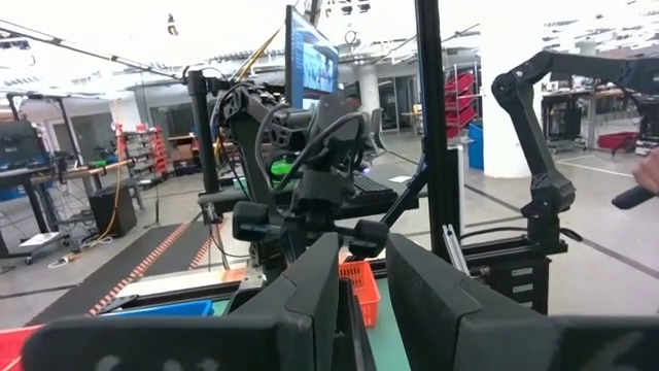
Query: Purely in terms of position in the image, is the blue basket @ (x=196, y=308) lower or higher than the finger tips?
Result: Lower
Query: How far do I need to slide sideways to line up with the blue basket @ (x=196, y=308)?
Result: Left by 0.139 metres
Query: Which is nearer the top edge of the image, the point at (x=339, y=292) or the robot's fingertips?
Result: The robot's fingertips
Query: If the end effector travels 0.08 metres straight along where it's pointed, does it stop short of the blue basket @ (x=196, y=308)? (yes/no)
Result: Yes
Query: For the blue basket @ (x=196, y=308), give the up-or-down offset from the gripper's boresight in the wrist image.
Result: Down by 0.158 metres
